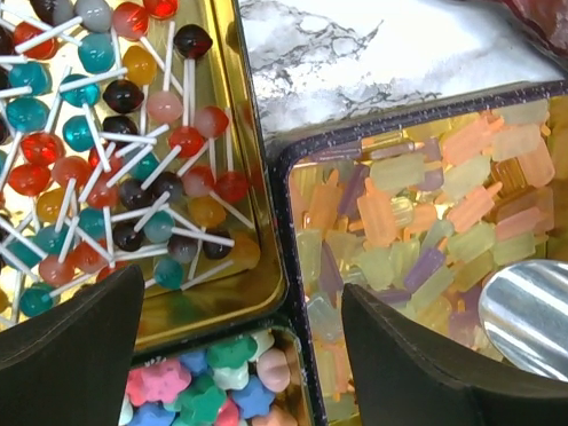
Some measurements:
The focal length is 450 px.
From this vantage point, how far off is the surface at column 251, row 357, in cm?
20.9 cm
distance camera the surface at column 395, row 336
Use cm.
9.7 cm
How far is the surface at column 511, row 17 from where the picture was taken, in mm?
224 mm
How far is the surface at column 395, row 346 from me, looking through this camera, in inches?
3.6 in
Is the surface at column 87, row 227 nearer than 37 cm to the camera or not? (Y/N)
Y
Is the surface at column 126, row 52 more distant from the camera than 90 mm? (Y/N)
Y
